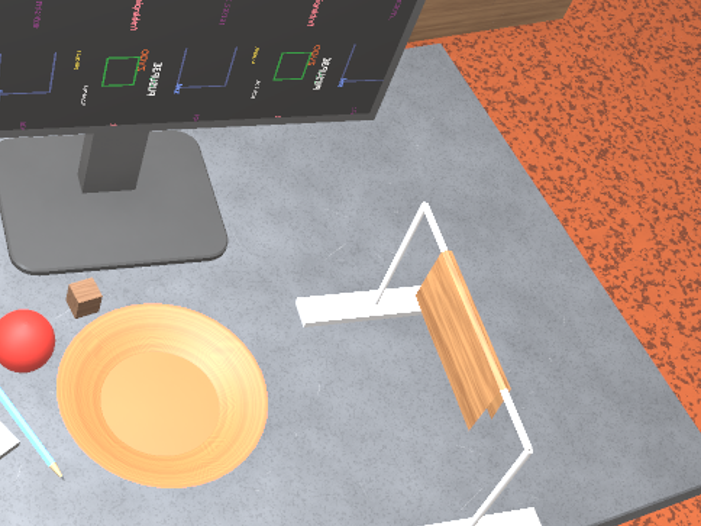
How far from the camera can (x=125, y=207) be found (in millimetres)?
1322

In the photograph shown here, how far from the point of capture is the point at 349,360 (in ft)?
4.26

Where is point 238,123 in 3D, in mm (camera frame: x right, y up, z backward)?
(-109, 136, -1289)

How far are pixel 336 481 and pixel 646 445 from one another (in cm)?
33.2

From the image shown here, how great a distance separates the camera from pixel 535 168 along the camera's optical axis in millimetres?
2674

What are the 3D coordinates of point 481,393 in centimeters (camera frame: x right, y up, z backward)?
(11.1, -11.1, -113.9)

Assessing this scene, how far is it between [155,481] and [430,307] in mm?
291

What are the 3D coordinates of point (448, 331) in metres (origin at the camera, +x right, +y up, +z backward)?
(0.086, -0.060, -1.184)

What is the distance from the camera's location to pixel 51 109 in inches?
46.83

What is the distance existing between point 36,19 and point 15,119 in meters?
0.12

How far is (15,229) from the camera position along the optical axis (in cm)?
126.8

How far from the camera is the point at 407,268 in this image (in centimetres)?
139.2

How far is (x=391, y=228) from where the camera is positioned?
1420 mm

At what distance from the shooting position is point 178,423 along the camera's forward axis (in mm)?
1198

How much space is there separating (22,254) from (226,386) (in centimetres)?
23.4

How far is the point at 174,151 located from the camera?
138.6cm
